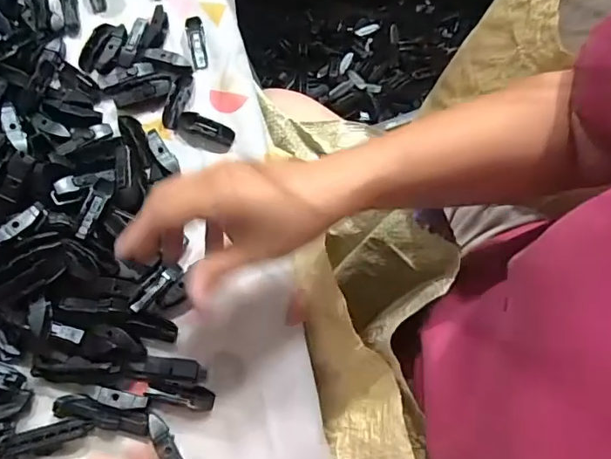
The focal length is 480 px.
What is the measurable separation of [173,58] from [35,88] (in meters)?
0.129

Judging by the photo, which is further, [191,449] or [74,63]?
[74,63]

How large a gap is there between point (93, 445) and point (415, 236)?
1.040 feet

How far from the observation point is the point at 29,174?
1.133ft

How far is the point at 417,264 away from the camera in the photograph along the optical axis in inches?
18.25

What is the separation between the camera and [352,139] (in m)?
0.524

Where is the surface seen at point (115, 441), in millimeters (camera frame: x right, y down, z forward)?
(-144, 161, 349)

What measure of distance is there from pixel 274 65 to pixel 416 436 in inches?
28.85

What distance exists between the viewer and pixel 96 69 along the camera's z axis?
0.431 m

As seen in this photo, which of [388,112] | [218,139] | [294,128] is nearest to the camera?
[218,139]

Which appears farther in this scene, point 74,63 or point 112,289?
point 74,63

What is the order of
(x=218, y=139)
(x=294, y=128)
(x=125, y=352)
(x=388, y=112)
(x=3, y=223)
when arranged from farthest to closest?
(x=388, y=112) → (x=294, y=128) → (x=218, y=139) → (x=125, y=352) → (x=3, y=223)

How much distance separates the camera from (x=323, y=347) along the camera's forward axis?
0.392 metres

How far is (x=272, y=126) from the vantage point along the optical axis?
1.695ft

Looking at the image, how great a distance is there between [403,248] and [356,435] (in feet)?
0.578

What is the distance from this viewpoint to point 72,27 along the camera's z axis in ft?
1.465

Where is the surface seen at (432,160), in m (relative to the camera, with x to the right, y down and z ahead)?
(0.077, -0.043, 0.318)

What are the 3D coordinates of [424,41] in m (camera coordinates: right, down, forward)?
(0.229, -0.372, 1.006)

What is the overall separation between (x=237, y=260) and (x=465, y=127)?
176mm

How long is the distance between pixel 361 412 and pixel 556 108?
0.793ft

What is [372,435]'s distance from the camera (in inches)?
13.77

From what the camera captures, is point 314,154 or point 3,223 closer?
point 3,223

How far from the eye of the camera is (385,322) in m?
0.393
